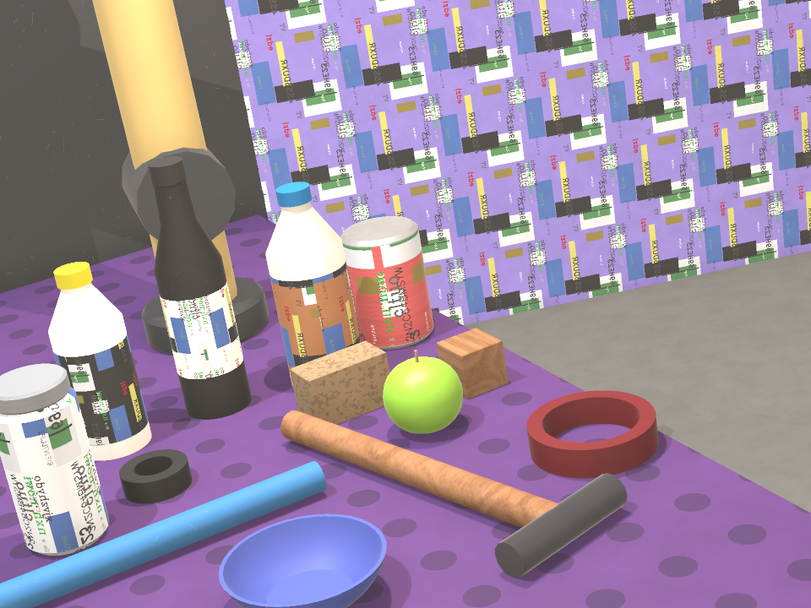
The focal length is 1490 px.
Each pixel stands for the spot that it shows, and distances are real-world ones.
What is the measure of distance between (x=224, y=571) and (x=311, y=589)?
62 millimetres

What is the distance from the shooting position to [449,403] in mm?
1208

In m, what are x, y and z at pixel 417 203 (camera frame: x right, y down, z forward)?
(0.031, -0.251, 3.749)

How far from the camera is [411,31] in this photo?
359.7cm

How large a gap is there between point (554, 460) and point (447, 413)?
0.378ft

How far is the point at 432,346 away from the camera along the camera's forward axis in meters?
1.400

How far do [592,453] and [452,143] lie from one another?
2.645 m

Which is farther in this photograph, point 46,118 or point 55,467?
point 46,118

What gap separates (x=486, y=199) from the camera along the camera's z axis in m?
3.777

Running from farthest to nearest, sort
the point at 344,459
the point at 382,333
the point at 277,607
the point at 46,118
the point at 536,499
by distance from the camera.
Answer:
1. the point at 46,118
2. the point at 382,333
3. the point at 344,459
4. the point at 536,499
5. the point at 277,607

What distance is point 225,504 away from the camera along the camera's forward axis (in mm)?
1125

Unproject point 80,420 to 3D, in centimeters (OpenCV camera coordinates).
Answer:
(-24.5, 8.8, 112.6)

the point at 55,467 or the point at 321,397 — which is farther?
the point at 321,397

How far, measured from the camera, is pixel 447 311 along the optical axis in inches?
152.10

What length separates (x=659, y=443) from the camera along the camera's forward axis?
3.797 feet

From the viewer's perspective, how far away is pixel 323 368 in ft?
4.164

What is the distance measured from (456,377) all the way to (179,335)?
0.253m
